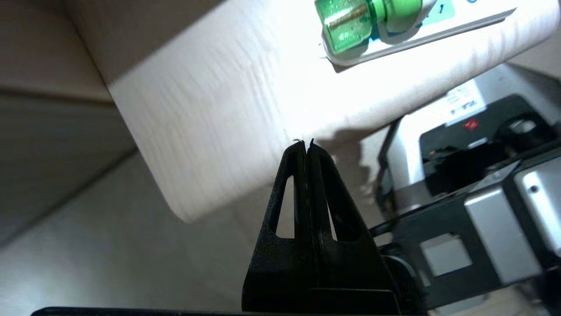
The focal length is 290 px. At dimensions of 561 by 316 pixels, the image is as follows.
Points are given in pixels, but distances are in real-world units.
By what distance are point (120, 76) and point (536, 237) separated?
1.923 ft

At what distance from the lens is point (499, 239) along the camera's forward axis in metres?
0.40

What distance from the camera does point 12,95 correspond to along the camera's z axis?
0.860 ft

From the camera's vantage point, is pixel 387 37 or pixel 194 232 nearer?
pixel 387 37

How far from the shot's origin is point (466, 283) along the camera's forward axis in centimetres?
41.9

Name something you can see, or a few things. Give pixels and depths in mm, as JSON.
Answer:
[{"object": "power strip", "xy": [442, 26], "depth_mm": 253}]

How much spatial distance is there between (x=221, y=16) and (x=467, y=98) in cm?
68.4

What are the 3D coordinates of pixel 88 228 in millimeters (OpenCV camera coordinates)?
(-914, 310, 1334)

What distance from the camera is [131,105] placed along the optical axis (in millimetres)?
365

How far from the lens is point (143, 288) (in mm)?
1331

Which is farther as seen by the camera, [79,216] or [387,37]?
[79,216]

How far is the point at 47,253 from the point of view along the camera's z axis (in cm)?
141.1

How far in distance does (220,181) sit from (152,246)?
1.11 m

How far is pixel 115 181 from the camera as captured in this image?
1.27 meters

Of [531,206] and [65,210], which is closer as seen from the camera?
[531,206]

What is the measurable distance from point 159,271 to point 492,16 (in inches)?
56.31

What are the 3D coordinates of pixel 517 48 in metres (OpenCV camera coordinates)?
(0.229, -0.111, 0.275)

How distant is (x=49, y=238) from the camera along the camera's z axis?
4.564ft
